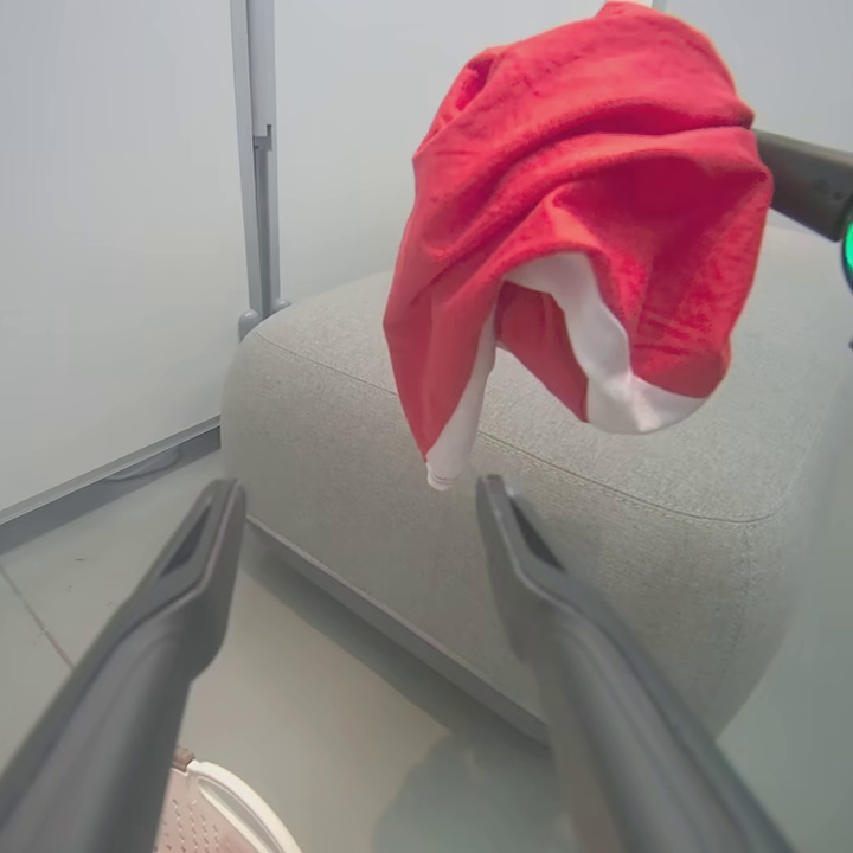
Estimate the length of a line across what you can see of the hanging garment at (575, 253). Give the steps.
Physical size ≈ 12.2 cm
Endpoints: (517, 41), (624, 432)
Apparent size = √((624 - 517)² + (432 - 41)²) = 405 px
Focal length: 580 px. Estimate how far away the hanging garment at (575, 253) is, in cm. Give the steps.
Distance = focal length × physical size / apparent size = 580 × 12.2 / 405 = 17.5 cm
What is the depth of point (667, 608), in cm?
37.3
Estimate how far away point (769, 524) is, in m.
0.37
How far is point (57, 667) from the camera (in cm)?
62.5
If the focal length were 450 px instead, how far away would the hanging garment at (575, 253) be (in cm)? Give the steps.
Distance = focal length × physical size / apparent size = 450 × 12.2 / 405 = 13.6 cm
